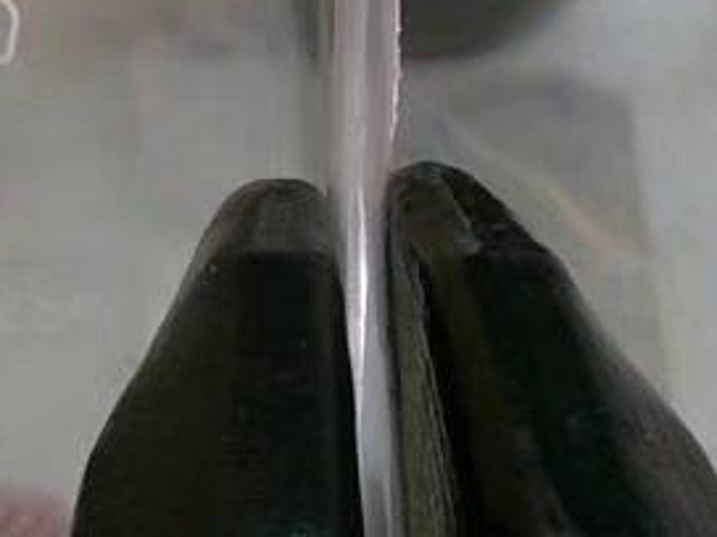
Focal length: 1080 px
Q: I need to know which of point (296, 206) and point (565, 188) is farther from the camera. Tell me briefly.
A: Point (565, 188).
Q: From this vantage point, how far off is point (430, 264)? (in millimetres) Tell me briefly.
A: Roughly 78 millimeters.
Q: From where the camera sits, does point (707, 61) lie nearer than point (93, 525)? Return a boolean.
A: false
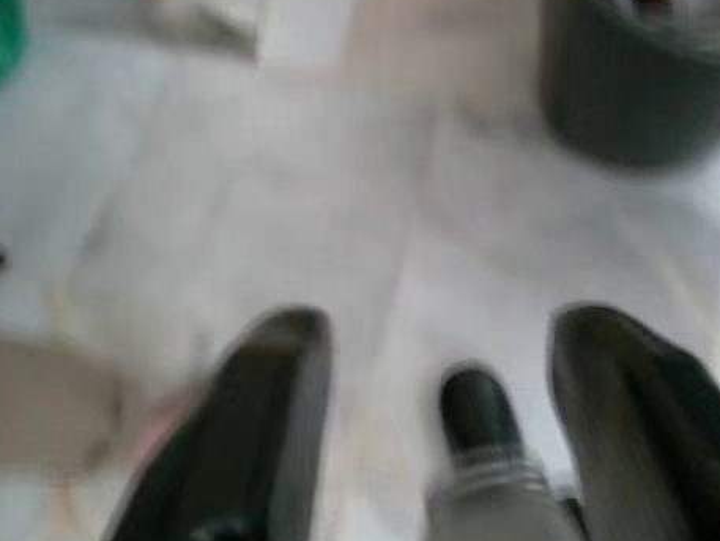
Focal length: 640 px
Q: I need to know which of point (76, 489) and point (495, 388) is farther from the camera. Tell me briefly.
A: Point (76, 489).
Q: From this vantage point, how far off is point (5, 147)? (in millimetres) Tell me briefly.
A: Roughly 870 millimeters.
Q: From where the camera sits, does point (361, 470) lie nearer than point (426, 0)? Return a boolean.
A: true
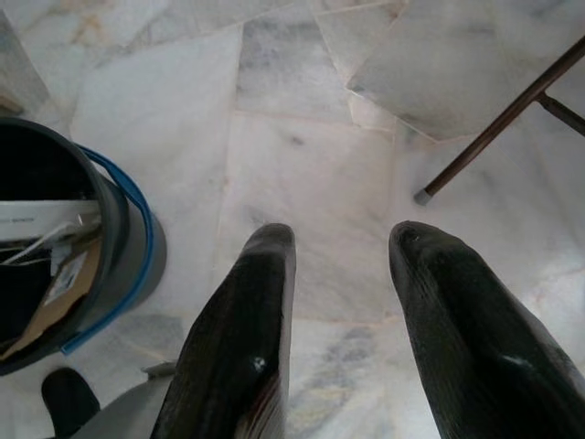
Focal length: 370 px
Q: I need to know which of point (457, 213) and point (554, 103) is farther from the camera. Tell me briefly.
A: Point (457, 213).
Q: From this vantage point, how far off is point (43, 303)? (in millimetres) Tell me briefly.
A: Roughly 449 millimeters.
